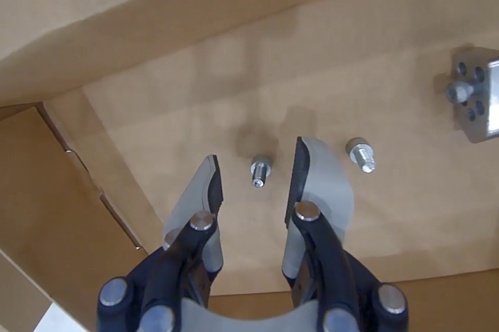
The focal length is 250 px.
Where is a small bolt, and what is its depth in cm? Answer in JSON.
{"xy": [261, 171], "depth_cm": 14.1}
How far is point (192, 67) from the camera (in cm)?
12.7
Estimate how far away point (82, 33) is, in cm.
6.8
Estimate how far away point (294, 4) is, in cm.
10.8
